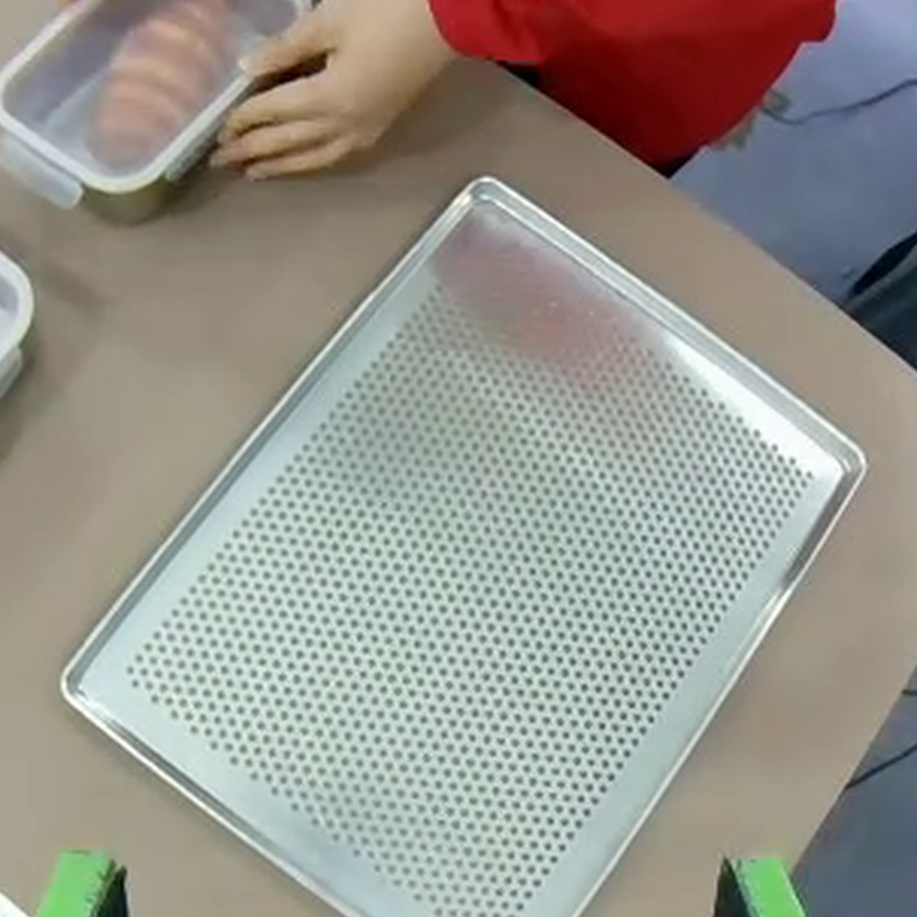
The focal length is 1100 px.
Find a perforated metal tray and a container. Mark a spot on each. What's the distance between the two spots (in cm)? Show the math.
Perforated metal tray: pixel (434, 643), depth ≈ 61.1 cm
Container: pixel (110, 107), depth ≈ 63.7 cm
Difference across the image ≈ 39.3 cm
Depth difference = 63.7 − 61.1 = 2.6 cm
Distance = √(difference across the image² + depth difference²) = √(39.3² + 2.6²) = 39.4 cm
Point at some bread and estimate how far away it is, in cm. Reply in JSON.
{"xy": [170, 68], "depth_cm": 63.6}
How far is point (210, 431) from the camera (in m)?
0.62
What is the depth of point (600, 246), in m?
0.67
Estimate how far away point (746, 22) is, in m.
0.52
